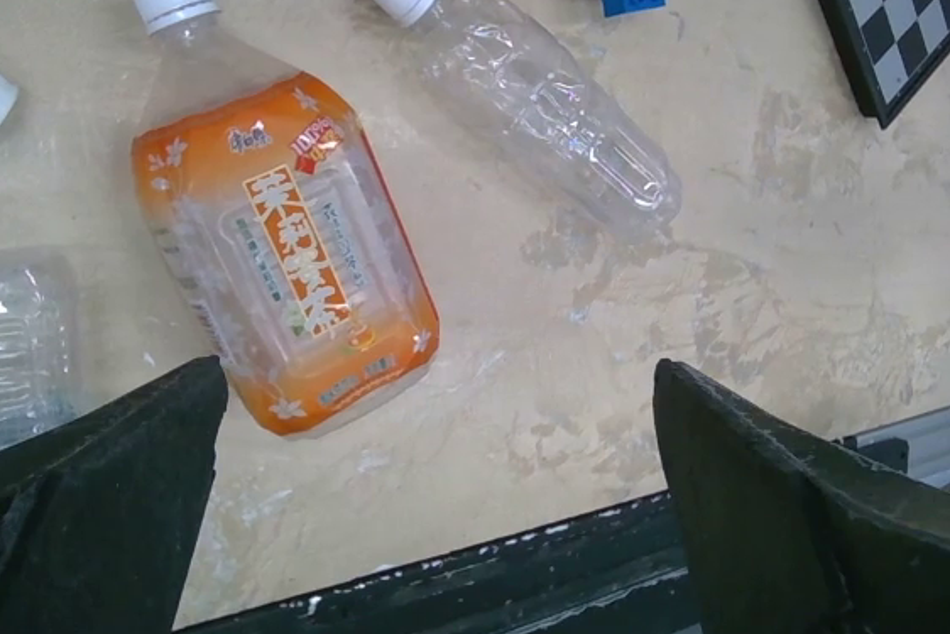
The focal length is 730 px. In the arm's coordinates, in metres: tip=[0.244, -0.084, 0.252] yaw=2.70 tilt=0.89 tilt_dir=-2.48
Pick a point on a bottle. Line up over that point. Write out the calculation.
Bottle: pixel (264, 203)
Spot straight below the gripper: (251, 283)
Offset right in the picture ≈ 0.004 m
Offset up in the picture ≈ 0.033 m
Picture right, in the arm's axes = (cos(yaw), sin(yaw)) = (cos(2.70), sin(2.70)) = (-0.904, 0.427)
Picture up, in the arm's axes = (-sin(yaw), cos(yaw)) = (-0.427, -0.904)
Move = offset right × picture right + offset up × picture up = 0.004 × (-0.904, 0.427) + 0.033 × (-0.427, -0.904) = (-0.018, -0.028) m
Target = tip + move = (0.244, -0.084) + (-0.018, -0.028) = (0.226, -0.112) m
Length of the move = √((-0.018)² + (-0.028)²) = 0.033 m
Lined up before moving (within 0.02 m)? 0.033 ≥ 0.02, so no
